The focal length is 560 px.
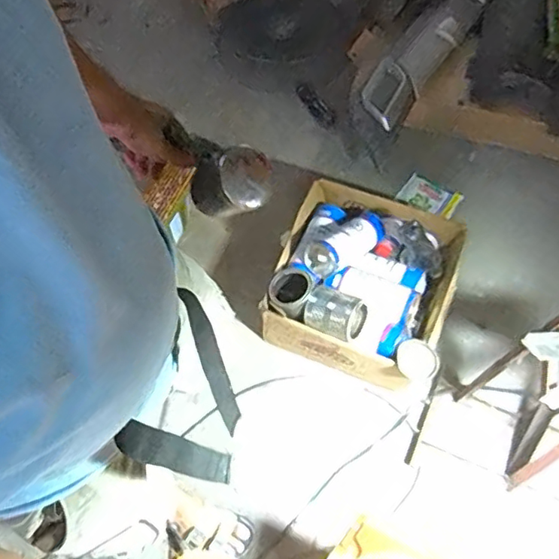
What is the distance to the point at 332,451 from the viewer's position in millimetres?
1332

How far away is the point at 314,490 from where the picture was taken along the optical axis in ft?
4.21

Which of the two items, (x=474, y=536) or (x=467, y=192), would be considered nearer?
(x=474, y=536)

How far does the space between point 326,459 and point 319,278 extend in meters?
0.42

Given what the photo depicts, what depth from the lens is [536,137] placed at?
157.9 cm

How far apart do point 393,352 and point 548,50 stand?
95.8 cm

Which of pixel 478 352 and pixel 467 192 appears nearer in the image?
pixel 478 352

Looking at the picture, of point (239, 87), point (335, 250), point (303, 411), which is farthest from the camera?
point (239, 87)

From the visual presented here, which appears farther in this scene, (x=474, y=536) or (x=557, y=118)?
(x=557, y=118)

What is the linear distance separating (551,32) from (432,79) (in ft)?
0.98

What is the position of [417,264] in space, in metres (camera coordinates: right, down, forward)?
(0.311, -0.034, 1.342)

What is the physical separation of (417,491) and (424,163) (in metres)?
0.92

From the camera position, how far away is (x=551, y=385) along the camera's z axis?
0.99 metres

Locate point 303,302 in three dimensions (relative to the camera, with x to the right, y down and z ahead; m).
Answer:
(0.047, 0.051, 1.225)

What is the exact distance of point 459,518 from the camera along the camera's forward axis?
1.25 metres

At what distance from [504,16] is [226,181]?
1332 millimetres

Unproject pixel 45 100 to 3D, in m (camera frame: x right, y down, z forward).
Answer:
(-0.115, -0.087, 0.261)

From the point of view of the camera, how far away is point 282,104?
1.87 m

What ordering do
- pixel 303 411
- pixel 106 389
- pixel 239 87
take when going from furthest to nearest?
pixel 239 87 → pixel 303 411 → pixel 106 389

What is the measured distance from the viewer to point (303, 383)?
1403mm

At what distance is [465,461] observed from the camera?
1303 millimetres

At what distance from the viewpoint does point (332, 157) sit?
1.73 m

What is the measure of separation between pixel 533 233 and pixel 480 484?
0.69 meters
